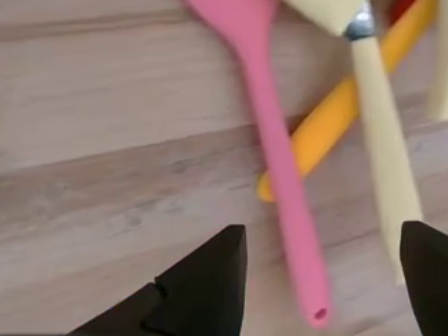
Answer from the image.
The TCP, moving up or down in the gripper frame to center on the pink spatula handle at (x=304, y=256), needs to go 4.6 cm down.
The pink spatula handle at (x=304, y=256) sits 8.0 cm from the gripper's fingertips.
